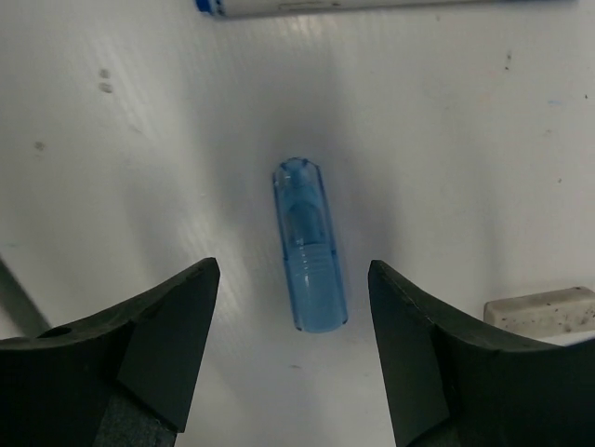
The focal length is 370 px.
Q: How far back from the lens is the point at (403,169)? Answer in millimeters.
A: 159
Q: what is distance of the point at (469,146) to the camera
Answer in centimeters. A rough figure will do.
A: 16
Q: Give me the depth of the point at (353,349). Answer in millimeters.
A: 197
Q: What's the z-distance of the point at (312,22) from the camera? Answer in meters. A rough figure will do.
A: 0.14
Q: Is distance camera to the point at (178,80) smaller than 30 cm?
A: yep
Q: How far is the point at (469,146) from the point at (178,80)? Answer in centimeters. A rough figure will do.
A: 12
